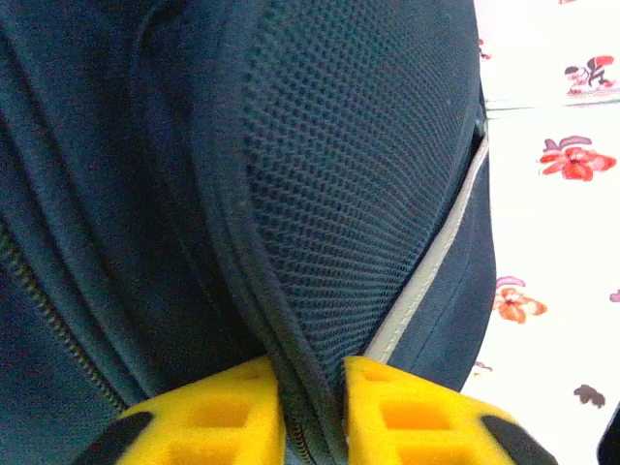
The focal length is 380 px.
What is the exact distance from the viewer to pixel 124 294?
0.076 metres

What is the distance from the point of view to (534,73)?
622mm

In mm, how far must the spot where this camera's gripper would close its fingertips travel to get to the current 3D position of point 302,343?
22

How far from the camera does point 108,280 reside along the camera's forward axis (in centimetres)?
7.3

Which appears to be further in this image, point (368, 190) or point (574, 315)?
point (574, 315)

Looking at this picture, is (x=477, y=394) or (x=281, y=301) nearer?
(x=281, y=301)

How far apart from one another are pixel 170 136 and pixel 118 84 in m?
0.013

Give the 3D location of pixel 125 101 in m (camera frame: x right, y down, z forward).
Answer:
(-0.035, -0.025, 0.072)

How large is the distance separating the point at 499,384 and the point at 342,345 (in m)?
0.717

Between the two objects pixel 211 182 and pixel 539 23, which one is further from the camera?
pixel 539 23

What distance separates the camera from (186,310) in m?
0.084

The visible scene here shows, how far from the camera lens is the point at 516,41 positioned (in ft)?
1.810

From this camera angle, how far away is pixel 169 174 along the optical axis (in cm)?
7.5

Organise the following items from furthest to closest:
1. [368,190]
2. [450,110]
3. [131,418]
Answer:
[450,110], [368,190], [131,418]

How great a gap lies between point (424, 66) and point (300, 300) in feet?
0.246

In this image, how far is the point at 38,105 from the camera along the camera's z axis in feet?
0.203

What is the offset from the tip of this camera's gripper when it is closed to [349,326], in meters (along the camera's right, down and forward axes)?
(0.008, -0.007, -0.005)

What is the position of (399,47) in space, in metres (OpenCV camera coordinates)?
(0.022, -0.046, 0.094)

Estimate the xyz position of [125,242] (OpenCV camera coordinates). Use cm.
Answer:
(-3.6, 0.2, 7.4)

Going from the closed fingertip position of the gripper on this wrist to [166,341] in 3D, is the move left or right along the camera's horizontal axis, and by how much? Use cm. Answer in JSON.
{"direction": "left", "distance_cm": 3.2}

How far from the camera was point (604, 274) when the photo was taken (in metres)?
0.628

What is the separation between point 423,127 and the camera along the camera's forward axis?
110 mm

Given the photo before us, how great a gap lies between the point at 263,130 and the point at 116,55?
3.2cm

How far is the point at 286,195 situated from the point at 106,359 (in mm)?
49

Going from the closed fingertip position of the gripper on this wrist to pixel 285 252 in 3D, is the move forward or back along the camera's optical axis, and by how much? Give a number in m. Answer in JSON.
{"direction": "back", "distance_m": 0.022}

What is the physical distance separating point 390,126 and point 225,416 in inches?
2.99

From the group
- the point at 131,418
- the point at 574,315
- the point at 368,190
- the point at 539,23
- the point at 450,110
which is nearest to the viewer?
the point at 131,418
